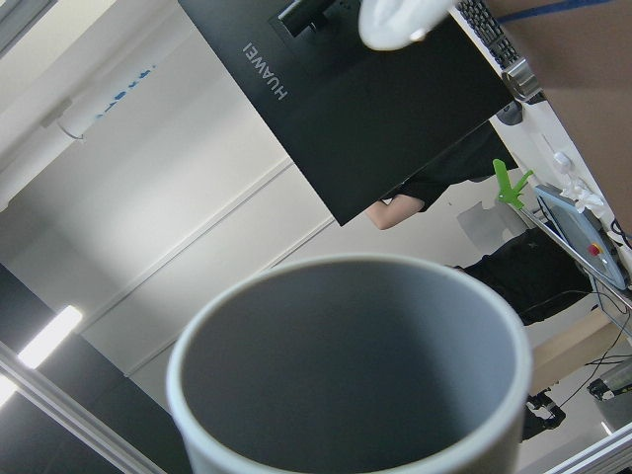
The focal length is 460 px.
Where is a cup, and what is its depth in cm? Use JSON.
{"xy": [348, 364], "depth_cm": 15.8}
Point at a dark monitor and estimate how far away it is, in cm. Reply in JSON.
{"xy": [360, 116], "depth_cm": 69.3}
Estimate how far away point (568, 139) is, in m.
0.950
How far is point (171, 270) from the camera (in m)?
2.825
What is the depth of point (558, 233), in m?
1.364
